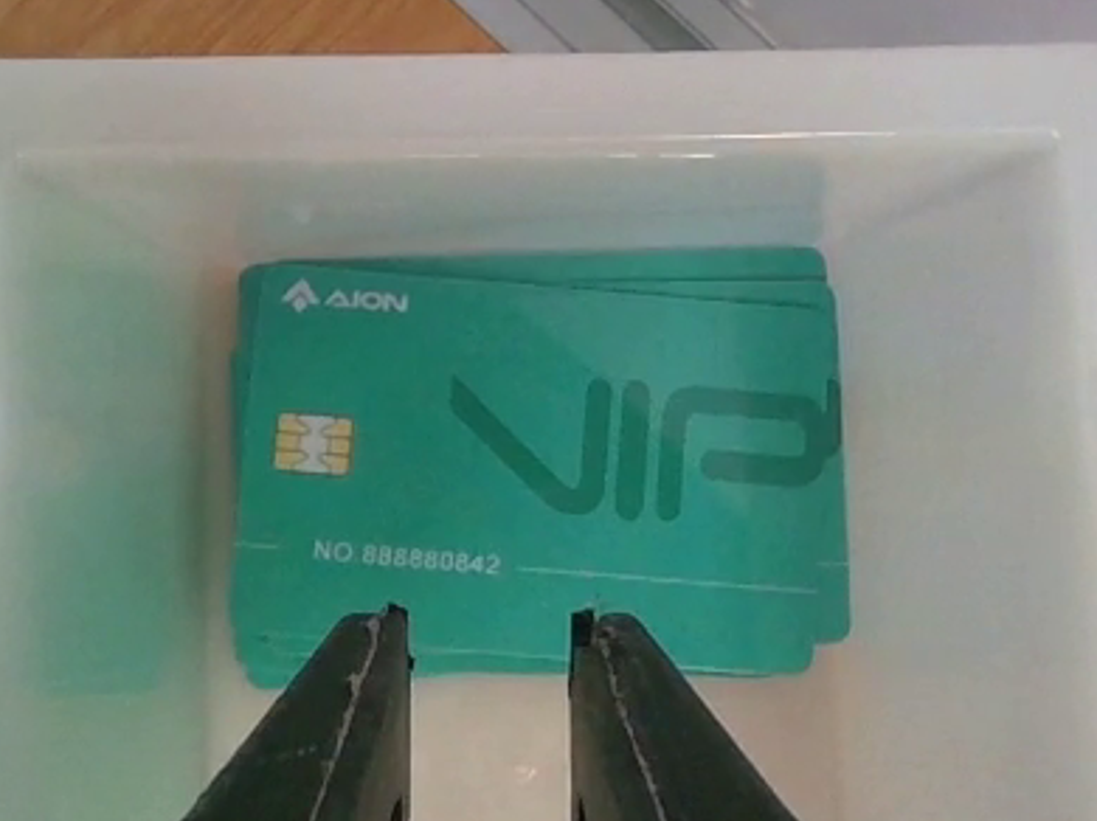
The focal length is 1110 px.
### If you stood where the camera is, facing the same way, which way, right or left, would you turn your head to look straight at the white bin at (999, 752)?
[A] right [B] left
[A]

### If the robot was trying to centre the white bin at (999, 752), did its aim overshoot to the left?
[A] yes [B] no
[A]

